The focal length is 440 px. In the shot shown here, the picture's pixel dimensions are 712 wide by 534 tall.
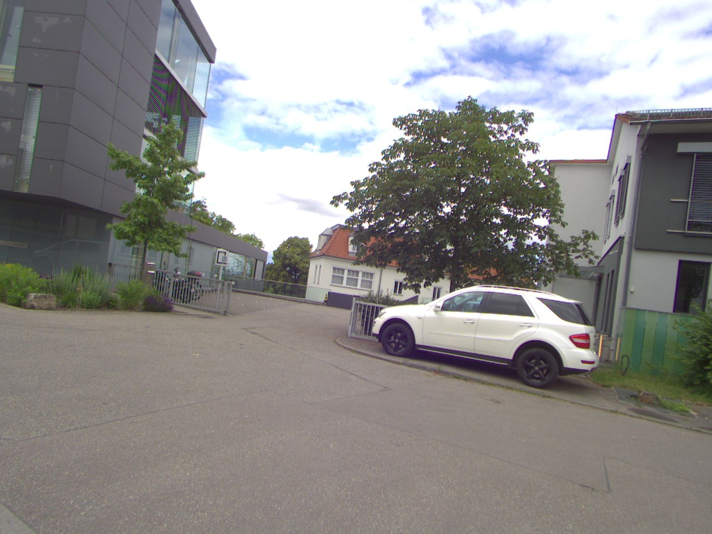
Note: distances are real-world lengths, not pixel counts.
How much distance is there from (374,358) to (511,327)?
112 inches

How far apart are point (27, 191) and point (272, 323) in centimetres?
837

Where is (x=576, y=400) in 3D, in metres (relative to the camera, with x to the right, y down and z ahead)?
(3.87, 2.26, 7.78)

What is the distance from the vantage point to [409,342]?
961 cm

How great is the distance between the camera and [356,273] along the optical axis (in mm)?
40558

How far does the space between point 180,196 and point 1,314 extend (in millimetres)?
6553

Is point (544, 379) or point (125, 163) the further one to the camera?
point (125, 163)

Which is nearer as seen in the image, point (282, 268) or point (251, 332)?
point (251, 332)

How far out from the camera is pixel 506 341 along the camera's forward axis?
866cm

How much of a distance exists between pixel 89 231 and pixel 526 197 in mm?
15241

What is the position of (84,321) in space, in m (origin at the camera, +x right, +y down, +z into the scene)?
(-5.55, 1.07, 8.77)

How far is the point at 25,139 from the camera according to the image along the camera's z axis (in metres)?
13.2

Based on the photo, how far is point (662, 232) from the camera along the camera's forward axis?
564 inches

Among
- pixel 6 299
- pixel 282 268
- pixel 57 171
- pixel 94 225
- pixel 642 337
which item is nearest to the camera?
pixel 6 299

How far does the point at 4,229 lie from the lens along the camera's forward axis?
1623 cm

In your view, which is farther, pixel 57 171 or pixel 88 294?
pixel 57 171

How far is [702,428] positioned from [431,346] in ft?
15.2

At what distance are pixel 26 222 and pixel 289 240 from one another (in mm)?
56050

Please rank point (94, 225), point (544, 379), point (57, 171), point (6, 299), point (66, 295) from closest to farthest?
point (544, 379) < point (6, 299) < point (66, 295) < point (57, 171) < point (94, 225)

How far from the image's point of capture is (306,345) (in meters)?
10.2

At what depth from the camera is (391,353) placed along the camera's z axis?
9718 mm

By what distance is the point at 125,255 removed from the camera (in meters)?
17.6

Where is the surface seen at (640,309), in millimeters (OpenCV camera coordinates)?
(9184, 1328, 14467)
